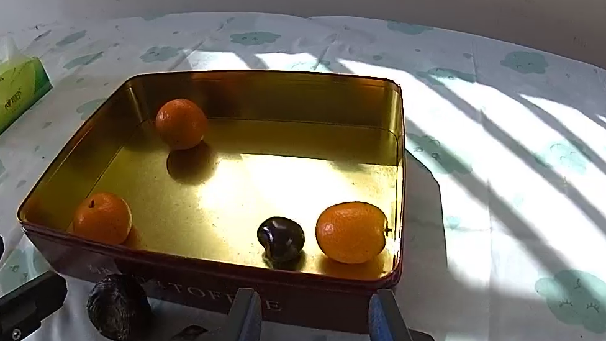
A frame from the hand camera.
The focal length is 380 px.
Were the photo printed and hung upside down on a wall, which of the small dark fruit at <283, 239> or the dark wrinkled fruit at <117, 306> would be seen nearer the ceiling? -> the dark wrinkled fruit
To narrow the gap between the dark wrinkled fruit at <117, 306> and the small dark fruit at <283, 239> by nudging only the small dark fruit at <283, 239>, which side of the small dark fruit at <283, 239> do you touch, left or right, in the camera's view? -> right
